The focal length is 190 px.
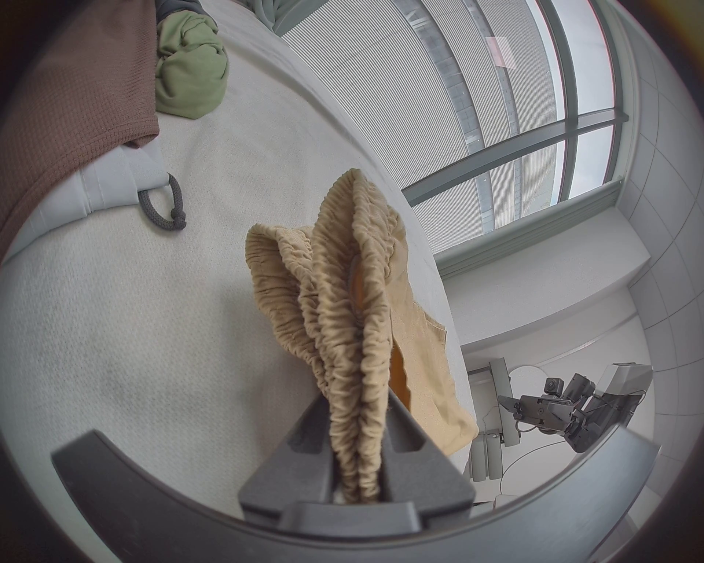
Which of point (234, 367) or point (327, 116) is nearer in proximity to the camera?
point (234, 367)

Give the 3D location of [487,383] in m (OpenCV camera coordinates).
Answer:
(1.708, 1.275, 1.888)

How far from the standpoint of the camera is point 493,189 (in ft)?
4.084

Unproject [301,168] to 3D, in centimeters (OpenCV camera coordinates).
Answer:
(-5.3, -12.2, 18.2)

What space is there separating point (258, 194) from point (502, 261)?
240.4cm

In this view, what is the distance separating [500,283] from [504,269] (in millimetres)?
168

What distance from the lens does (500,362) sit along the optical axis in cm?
172.7

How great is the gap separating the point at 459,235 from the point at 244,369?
79.79 inches

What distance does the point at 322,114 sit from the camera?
0.333m

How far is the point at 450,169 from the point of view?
119.0 cm

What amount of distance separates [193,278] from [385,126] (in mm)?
1325

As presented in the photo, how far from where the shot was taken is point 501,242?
1.557m

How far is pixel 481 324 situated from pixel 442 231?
1060 mm

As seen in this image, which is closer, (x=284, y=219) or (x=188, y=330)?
(x=188, y=330)

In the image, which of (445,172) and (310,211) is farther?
(445,172)

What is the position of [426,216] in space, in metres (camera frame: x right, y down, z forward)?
(0.624, -0.553, 1.485)

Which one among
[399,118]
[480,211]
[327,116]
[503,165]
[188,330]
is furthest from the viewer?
[480,211]

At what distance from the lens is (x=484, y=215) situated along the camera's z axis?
148.6cm

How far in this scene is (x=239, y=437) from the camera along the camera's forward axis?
61mm

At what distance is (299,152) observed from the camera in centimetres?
19.0

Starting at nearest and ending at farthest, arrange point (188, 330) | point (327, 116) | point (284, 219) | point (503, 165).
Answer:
point (188, 330) < point (284, 219) < point (327, 116) < point (503, 165)

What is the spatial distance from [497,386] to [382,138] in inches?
102.09

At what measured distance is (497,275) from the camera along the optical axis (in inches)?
69.71
